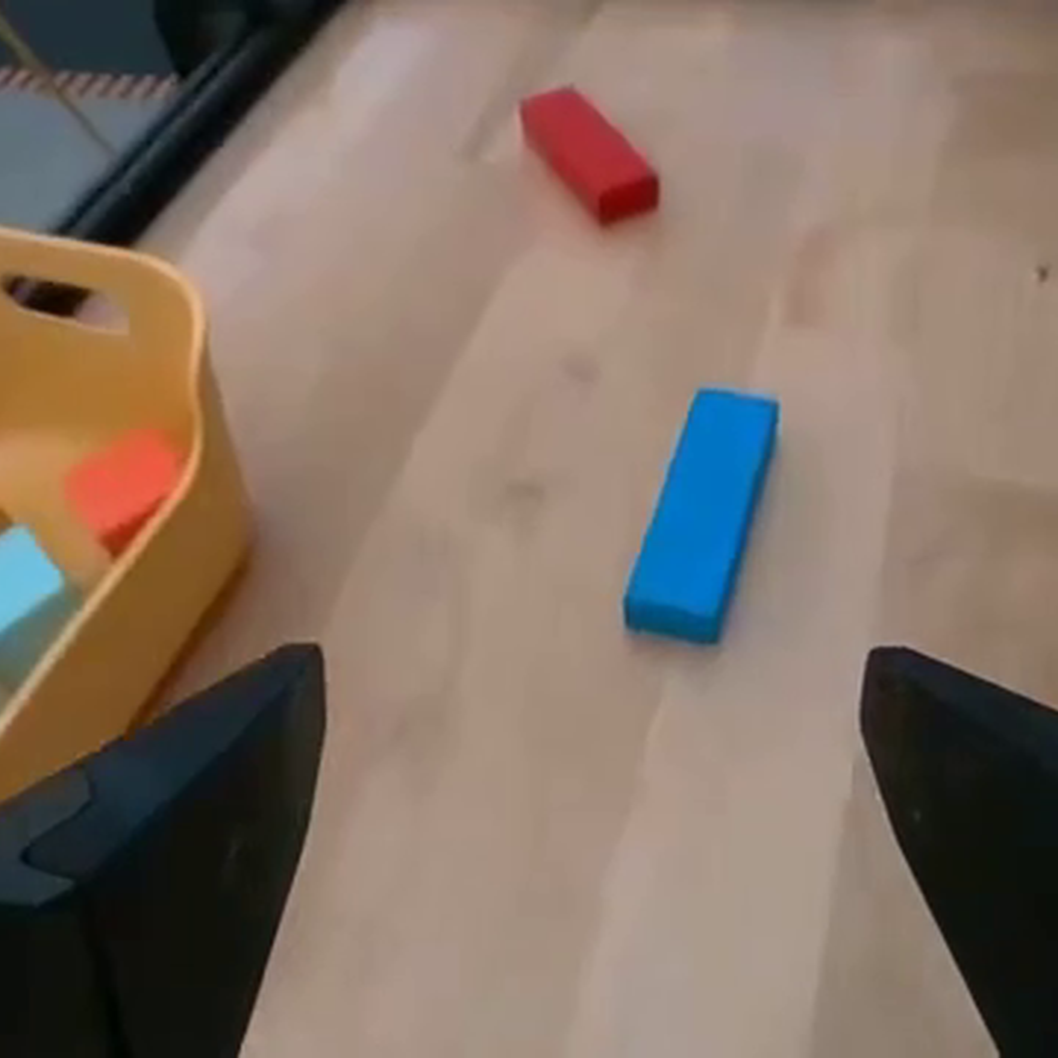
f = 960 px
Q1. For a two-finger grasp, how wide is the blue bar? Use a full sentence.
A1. The estimated width of the blue bar is 0.026 metres.

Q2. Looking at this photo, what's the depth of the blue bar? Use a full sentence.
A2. From where the picture was taken, the blue bar is about 0.251 metres away.

